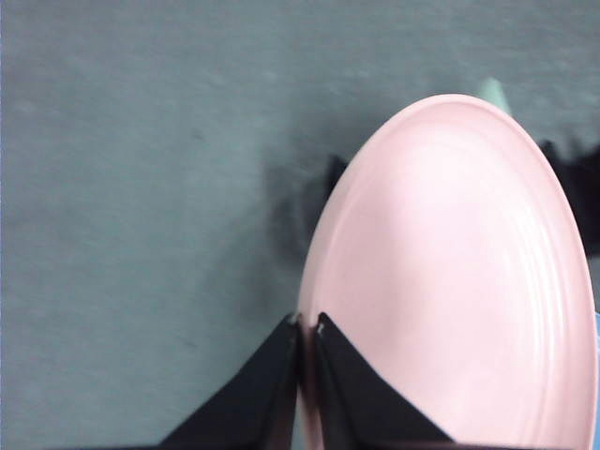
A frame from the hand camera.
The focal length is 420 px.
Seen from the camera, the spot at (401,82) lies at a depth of 55.3 centimetres.
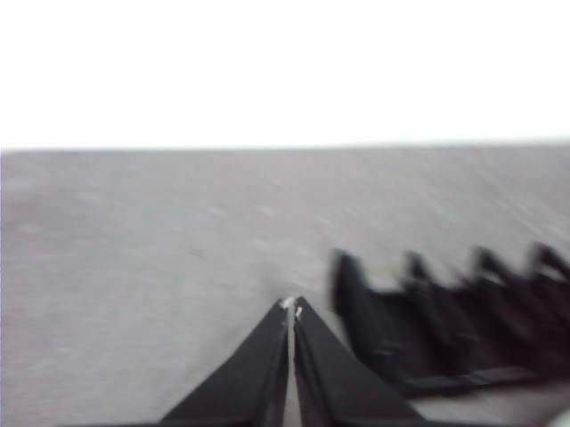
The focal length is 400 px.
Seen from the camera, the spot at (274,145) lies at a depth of 74.2 centimetres.
